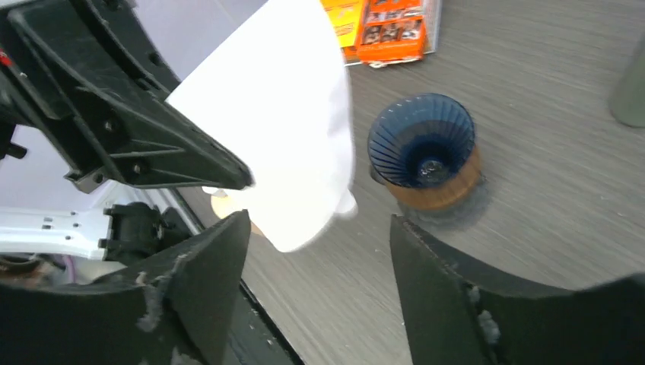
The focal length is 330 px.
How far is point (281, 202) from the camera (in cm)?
18.7
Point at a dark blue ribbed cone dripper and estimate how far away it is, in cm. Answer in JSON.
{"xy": [422, 132], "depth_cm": 34.3}
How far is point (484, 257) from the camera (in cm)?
38.3
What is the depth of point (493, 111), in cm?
44.0
